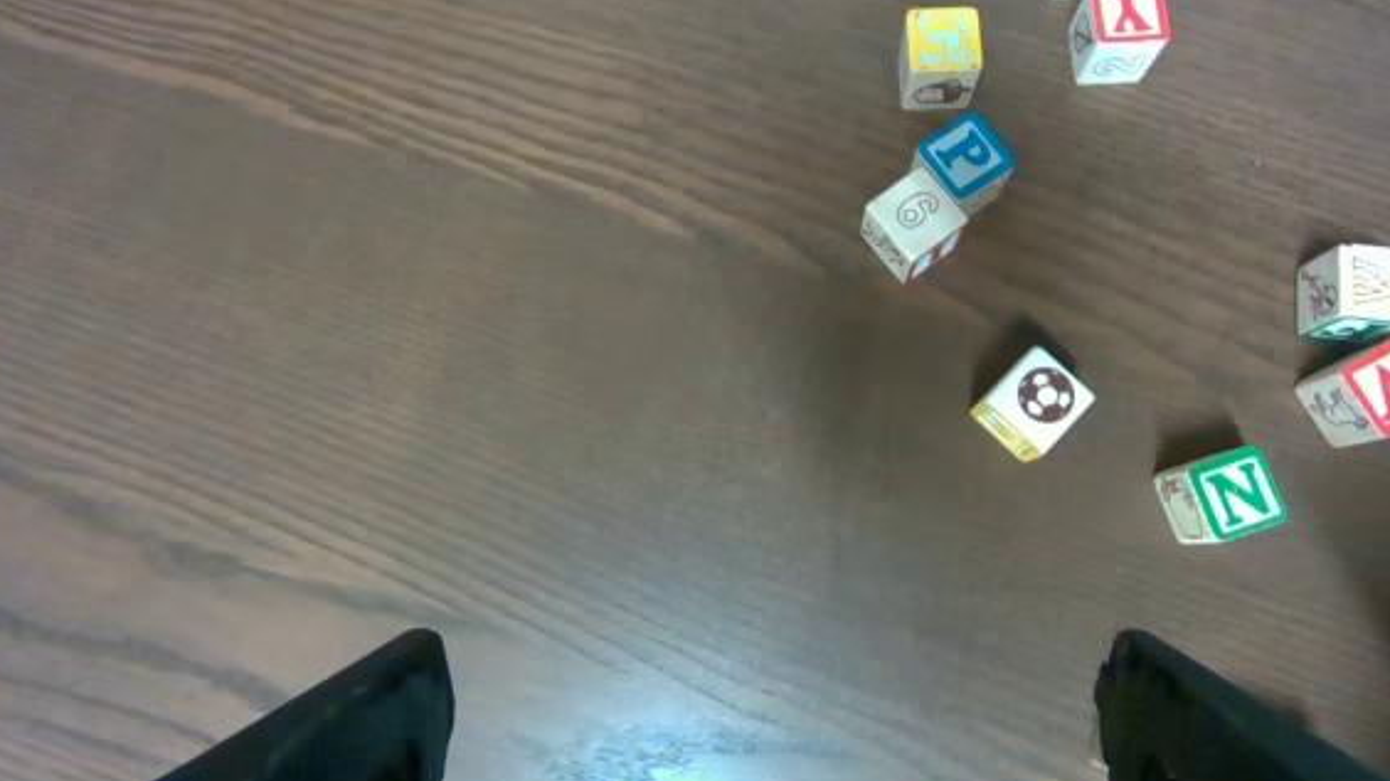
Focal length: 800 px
Input: If the yellow-topped cube @ (x=940, y=52) were knocked straight sideways toward the closer of the photo's left and right edges, which edge would it head for, left or right? Answer in JSON.
Output: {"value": "right"}
Input: Shove the yellow-topped cube @ (x=940, y=52) toward the green-lettered cube @ (x=1218, y=493): does it go left or right in this picture? Answer in JSON.
Output: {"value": "right"}
Input: After turning this image 90 degrees to the left, is the blue-lettered cube @ (x=967, y=158) in the top or bottom half? Answer in JSON.
Output: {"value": "top"}
Input: To approach the blue-lettered cube @ (x=967, y=158) from the side facing the green-lettered cube @ (x=1218, y=493), do I come in from the left or right, in the camera view? Answer in JSON.
Output: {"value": "right"}
